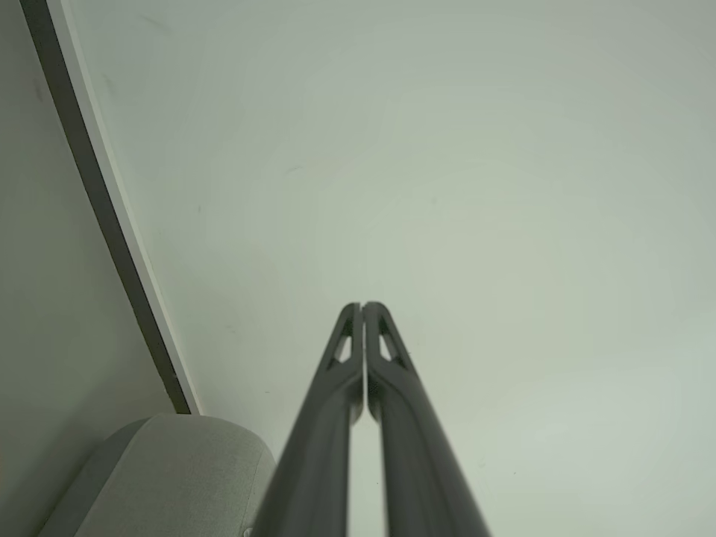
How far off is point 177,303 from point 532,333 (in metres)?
0.764

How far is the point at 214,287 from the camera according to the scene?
74.0 cm

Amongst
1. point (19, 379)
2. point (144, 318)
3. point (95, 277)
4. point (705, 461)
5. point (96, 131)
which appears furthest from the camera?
point (705, 461)

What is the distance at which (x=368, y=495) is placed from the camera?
1079 millimetres

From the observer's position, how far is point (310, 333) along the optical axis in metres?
0.793

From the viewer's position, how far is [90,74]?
0.548 metres

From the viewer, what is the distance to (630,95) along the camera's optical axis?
1.763ft

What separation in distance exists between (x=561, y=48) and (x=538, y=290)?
0.413m

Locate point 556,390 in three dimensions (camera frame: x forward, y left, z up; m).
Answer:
(0.853, -0.478, -0.293)

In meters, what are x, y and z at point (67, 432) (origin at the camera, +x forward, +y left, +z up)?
(0.592, 0.502, -0.283)

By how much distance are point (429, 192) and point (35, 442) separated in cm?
74.9

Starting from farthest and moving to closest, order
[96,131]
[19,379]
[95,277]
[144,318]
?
[144,318], [95,277], [96,131], [19,379]

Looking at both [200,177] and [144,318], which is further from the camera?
[144,318]

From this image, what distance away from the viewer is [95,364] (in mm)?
663

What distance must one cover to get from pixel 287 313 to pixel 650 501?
1319 mm

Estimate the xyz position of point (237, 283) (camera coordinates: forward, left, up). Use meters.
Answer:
(0.734, 0.244, -0.031)

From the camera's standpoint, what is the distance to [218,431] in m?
0.635

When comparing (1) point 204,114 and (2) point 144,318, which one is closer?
(1) point 204,114

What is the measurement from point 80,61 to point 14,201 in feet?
0.755

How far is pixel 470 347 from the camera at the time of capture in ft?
2.614

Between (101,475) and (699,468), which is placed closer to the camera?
(101,475)

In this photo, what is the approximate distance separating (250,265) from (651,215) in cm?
73.1

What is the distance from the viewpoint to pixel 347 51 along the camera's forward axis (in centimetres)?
52.7
